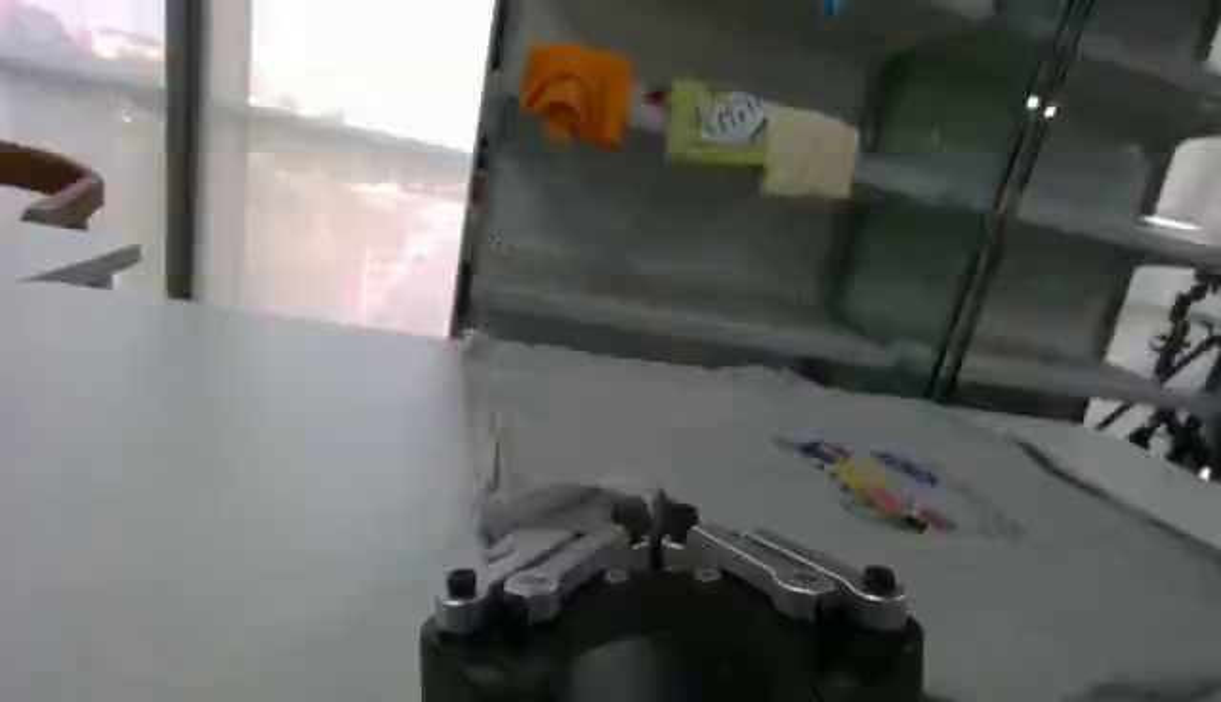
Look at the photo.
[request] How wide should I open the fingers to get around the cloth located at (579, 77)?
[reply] 177 millimeters
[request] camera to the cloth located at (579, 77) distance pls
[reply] 1046 millimeters
